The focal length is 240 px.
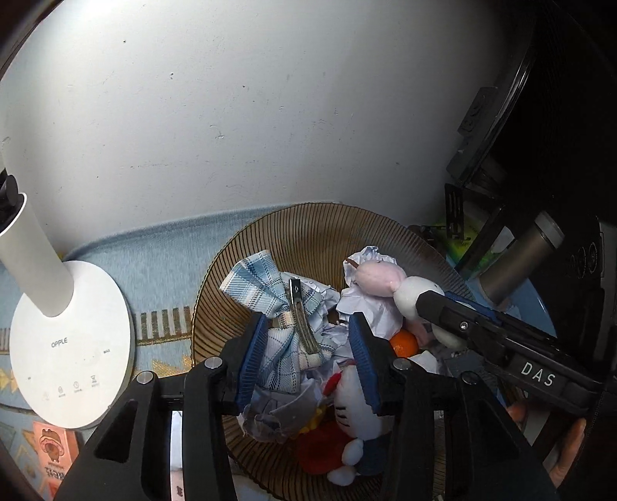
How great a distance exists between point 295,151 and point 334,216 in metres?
0.076

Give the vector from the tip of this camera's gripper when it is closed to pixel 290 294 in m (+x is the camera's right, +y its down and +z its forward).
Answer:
(-0.010, -0.011, 0.021)

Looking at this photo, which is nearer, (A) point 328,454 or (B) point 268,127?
(A) point 328,454

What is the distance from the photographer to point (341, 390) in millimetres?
124

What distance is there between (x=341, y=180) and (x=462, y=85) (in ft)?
0.731

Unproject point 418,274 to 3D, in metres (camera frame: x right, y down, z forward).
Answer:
(0.133, 0.020, 0.256)

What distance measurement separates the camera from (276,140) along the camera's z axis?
0.641 feet

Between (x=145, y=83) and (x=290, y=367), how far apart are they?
0.697 ft

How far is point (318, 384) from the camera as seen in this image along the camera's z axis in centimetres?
12.3

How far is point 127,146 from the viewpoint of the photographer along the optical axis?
134 millimetres

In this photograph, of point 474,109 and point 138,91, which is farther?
point 474,109

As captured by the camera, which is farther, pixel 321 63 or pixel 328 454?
pixel 321 63

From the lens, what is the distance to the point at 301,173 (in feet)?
0.774

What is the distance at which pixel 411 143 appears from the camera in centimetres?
25.6

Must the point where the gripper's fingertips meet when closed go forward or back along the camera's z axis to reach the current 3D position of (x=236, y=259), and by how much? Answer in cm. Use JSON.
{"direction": "forward", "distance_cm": 3.3}

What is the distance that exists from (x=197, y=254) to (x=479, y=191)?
30.1 cm

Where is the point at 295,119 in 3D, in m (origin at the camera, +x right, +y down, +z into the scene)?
(-0.009, -0.122, 0.185)

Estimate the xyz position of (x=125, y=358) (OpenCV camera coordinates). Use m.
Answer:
(-0.137, 0.076, 0.129)

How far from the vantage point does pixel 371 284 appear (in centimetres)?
18.8

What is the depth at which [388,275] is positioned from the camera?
179 millimetres

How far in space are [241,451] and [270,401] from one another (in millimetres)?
35

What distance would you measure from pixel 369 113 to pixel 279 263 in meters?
0.176

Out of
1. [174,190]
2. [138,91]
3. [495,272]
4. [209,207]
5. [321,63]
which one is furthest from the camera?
[495,272]

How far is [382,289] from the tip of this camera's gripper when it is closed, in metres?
0.080

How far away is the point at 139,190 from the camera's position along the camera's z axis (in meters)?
0.169

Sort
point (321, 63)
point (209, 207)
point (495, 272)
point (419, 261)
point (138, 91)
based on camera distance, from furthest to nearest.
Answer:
point (495, 272) → point (419, 261) → point (209, 207) → point (321, 63) → point (138, 91)

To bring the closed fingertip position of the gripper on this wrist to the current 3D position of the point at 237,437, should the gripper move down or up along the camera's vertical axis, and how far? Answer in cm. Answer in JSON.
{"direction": "down", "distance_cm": 6.1}
